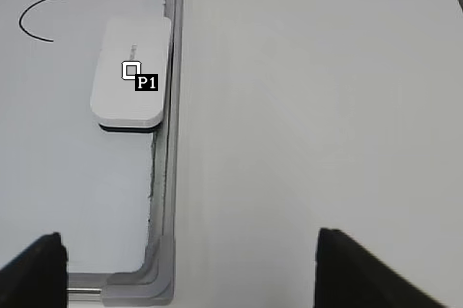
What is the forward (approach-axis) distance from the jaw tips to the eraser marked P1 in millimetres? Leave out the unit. 296
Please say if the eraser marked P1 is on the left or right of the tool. left
